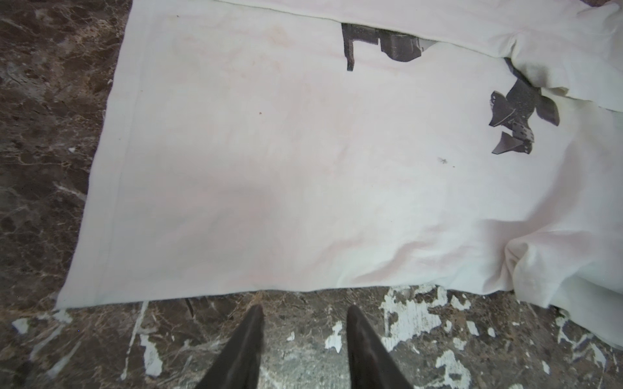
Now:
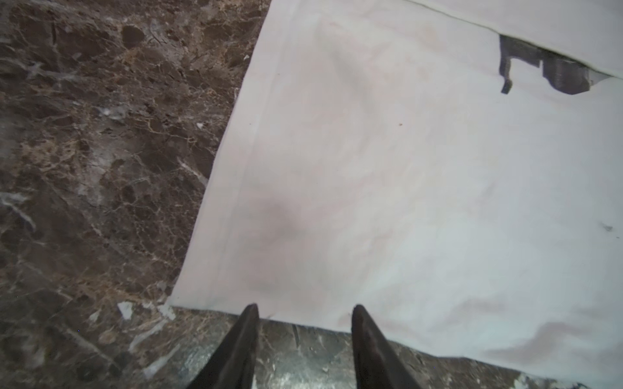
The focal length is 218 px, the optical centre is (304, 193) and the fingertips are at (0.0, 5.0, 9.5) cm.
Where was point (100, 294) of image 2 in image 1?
out of view
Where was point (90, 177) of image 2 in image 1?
out of view
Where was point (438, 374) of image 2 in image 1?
[320, 307]
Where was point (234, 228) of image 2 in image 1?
[118, 231]
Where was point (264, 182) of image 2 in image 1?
[141, 186]
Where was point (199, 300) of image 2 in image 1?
[87, 298]
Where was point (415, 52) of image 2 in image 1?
[267, 50]
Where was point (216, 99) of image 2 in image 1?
[85, 123]
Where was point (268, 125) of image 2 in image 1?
[138, 137]
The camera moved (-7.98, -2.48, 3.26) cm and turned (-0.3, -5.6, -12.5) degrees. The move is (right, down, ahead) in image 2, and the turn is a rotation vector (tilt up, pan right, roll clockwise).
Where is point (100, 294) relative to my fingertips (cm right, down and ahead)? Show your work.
In image 1: out of view, so can't triangulate
Depth by eye ≈ 12.9 cm
Right of the camera ≈ -12.1 cm
Down from the camera ≈ 5.6 cm
Offset = (right, down, depth) - fingertips = (-12.1, 5.6, 12.9) - (0.0, 5.0, 9.5) = (-12.1, 0.6, 3.4) cm
If I closed now, would that point be between the fingertips? no
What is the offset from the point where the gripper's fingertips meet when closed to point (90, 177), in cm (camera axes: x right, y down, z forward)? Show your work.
In image 1: out of view, so can't triangulate
Depth by eye ≈ 13.9 cm
Right of the camera = (x - centre x) × depth / focal length = (90 - 304) × 13.9 / 218 = -13.6 cm
Down from the camera = (y - centre y) × depth / focal length = (177 - 193) × 13.9 / 218 = -1.0 cm
Offset = (right, down, depth) - fingertips = (-13.6, -1.0, 13.9) - (0.0, 5.0, 9.5) = (-13.6, -6.0, 4.4) cm
If I closed now, would that point be between the fingertips? no
